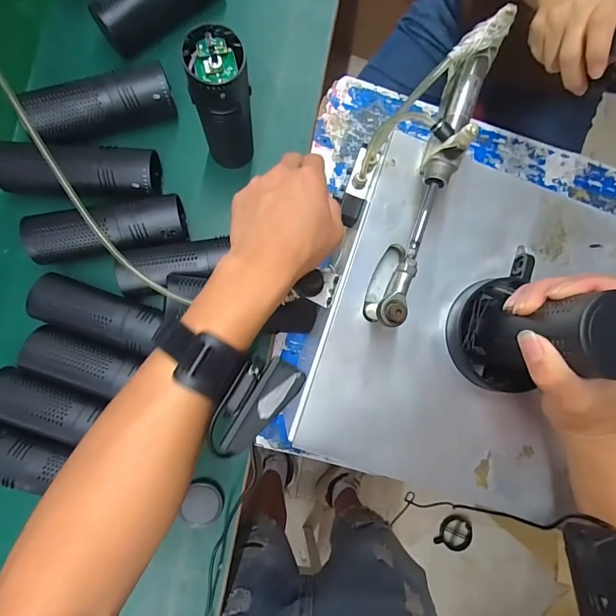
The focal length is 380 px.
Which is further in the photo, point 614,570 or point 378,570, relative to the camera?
point 378,570

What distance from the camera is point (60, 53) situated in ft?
1.53

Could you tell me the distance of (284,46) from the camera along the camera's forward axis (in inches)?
19.72

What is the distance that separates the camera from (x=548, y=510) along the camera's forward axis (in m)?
0.33

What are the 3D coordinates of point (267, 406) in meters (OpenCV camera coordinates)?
(-0.027, 0.067, 0.253)

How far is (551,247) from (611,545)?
242mm

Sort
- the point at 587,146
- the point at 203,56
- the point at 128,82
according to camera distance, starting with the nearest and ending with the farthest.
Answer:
1. the point at 203,56
2. the point at 128,82
3. the point at 587,146

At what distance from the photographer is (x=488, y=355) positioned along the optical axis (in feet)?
1.08

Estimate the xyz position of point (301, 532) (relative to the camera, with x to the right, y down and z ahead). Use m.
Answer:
(-0.019, 0.684, 1.149)

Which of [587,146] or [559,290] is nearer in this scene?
[559,290]

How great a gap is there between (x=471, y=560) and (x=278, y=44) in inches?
58.62

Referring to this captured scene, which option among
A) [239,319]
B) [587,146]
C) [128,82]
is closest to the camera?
[239,319]

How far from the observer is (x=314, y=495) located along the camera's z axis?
1161 mm

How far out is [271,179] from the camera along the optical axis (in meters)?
0.28

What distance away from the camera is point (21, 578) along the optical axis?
0.19 metres

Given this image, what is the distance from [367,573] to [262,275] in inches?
18.61

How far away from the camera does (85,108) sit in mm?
418

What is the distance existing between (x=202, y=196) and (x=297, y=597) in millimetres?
535

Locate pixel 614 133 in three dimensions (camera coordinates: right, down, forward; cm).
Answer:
(105.9, -60.2, 129.9)

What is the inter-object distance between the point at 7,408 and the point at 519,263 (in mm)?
532

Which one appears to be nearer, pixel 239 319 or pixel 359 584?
pixel 239 319

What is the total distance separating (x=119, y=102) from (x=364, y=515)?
0.78 meters

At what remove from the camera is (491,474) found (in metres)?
0.33
